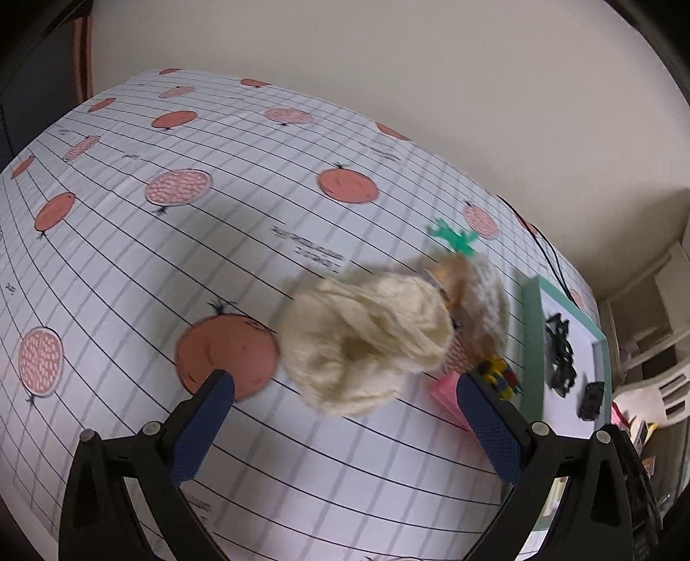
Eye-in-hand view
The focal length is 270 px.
Prompt: Does the surface at column 422, row 184 lie beyond 50 centimeters of the camera?
Response: Nope.

Prompt: Where along the depth axis is the surface at column 398, row 374, counting from the camera, in cm? Answer in a sentence.
Response: The surface at column 398, row 374 has a depth from the camera of 15.3 centimeters.

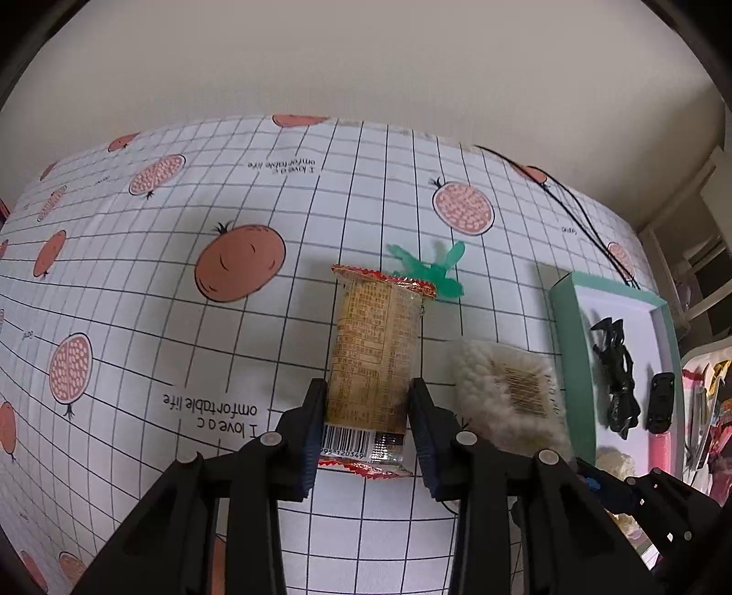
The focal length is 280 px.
Prompt: Does the surface at column 156, row 263 lie beyond 10 centimeters of the camera?
Response: Yep.

Prompt: Where along the depth axis is the surface at column 242, row 238, counting from the camera, in cm? Answer in a sentence.
Response: The surface at column 242, row 238 has a depth from the camera of 19.0 centimeters.

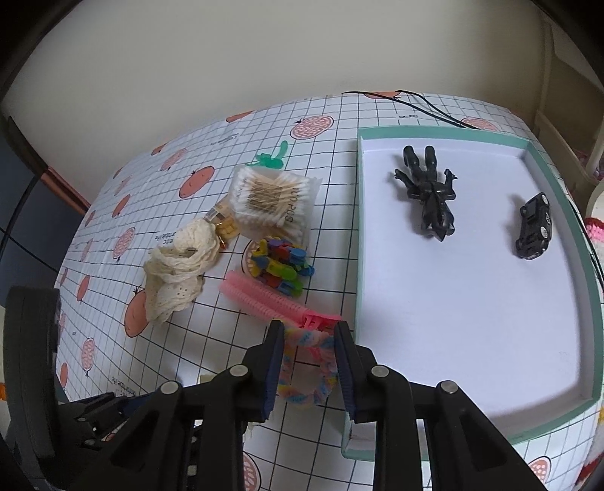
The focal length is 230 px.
Prompt: Does the surface at column 338, row 416 lie beyond 20 centimeters of the camera?
Response: Nope.

Prompt: Where along the depth axis is the surface at column 125, row 256, counting from the camera, in cm? Answer in a sentence.
Response: The surface at column 125, row 256 has a depth from the camera of 30.2 centimeters.

